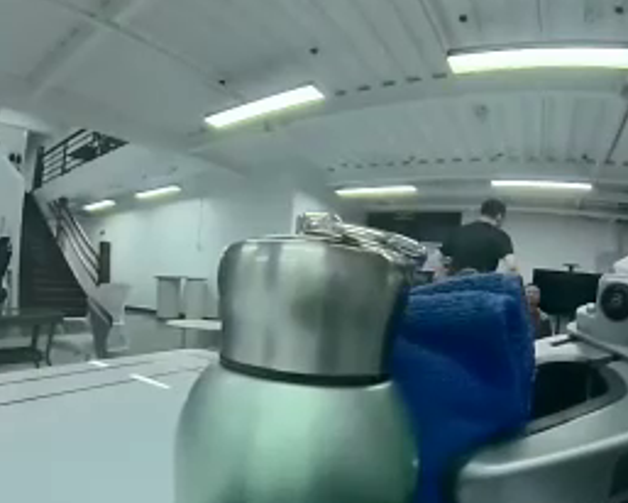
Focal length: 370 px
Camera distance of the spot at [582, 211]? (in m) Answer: 4.59
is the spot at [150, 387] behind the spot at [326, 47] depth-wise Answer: no
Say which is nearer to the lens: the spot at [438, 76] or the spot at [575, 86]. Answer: spot at [575, 86]
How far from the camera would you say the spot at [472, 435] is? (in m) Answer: 0.10
